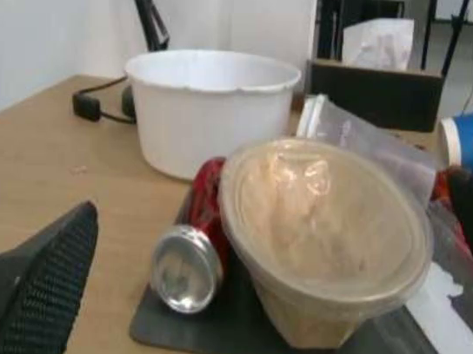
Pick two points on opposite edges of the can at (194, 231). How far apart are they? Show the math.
Real size ≈ 12.1 cm
Opposite edges: (179, 311), (208, 160)
Size in the image = √((208 − 179)² + (311 − 160)²) = 154 px
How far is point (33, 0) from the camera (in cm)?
86.7
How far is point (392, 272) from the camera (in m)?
0.253
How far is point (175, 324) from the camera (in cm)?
29.3
